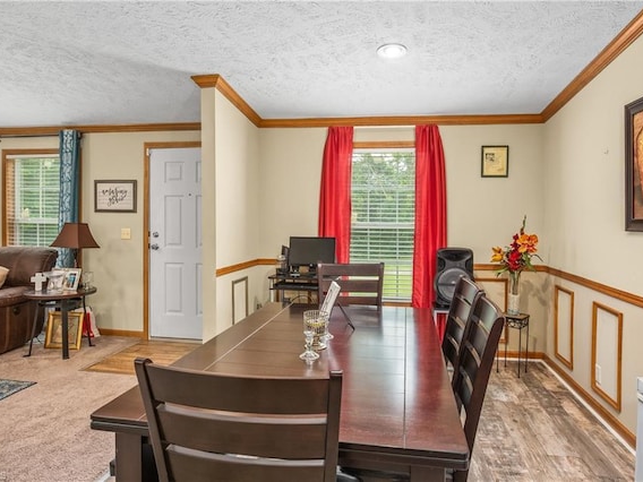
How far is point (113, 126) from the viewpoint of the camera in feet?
15.4

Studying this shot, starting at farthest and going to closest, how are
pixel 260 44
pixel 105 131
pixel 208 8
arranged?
1. pixel 105 131
2. pixel 260 44
3. pixel 208 8

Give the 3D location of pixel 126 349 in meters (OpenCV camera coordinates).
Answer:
(-2.09, 1.15, 4.23)

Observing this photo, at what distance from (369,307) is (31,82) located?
11.1 ft

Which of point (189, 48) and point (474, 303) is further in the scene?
point (189, 48)

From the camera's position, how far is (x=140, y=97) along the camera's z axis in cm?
370

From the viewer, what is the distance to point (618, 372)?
2.54 meters

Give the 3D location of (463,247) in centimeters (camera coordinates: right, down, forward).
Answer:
(149, 7, 416)

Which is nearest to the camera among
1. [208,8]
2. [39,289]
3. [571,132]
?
[208,8]

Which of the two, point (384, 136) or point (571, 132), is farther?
point (384, 136)

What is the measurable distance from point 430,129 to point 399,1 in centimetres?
221

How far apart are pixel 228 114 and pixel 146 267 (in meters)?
2.24

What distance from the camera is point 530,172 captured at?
4065 mm

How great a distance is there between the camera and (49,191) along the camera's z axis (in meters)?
4.88

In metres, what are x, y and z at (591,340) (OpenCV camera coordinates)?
(1.99, 0.73, 2.93)

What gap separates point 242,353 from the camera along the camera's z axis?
61.1 inches

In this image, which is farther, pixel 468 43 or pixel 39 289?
pixel 39 289

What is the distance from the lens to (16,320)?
13.5 ft

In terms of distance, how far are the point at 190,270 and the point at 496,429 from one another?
3.43 meters

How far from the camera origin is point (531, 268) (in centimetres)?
366

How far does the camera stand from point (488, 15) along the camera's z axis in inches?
86.5

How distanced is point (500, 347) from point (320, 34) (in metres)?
3.43

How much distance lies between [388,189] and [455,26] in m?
2.14
